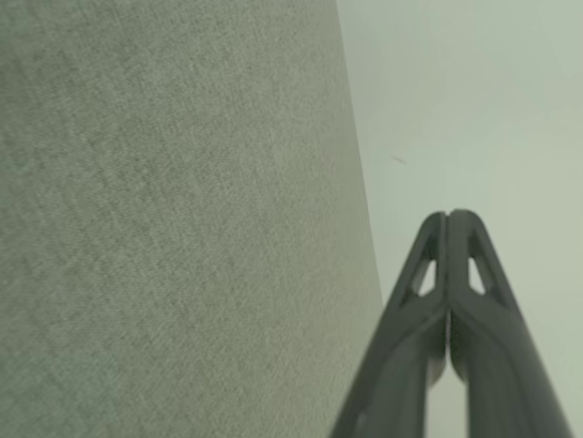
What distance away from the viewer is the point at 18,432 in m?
0.181

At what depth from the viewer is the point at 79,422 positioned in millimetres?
203

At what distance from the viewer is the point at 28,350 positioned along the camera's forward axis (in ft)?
0.606

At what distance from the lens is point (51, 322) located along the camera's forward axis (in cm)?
19.3
